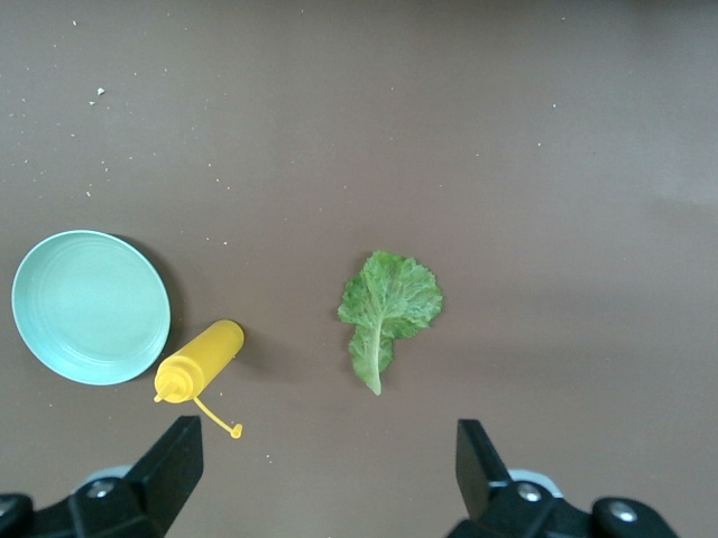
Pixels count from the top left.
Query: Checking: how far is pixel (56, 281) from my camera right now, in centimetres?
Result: About 54.4 centimetres
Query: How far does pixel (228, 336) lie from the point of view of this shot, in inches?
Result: About 20.0 inches
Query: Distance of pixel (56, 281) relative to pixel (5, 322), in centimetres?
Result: About 10.0 centimetres
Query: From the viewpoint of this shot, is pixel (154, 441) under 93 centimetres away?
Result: Yes
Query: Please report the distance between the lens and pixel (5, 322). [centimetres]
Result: About 56.4 centimetres
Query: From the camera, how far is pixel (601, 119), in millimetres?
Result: About 500 millimetres
